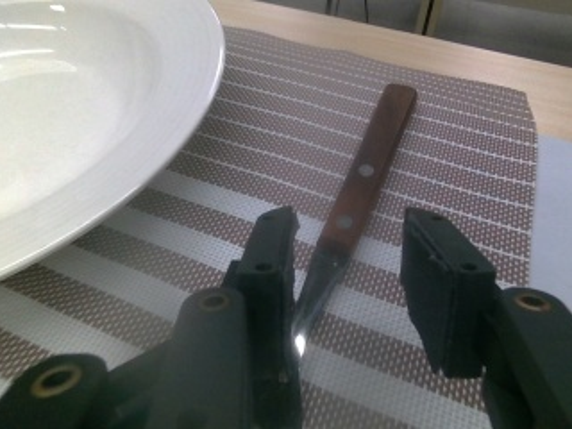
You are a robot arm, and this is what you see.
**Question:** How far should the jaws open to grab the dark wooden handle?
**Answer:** 0.6 in

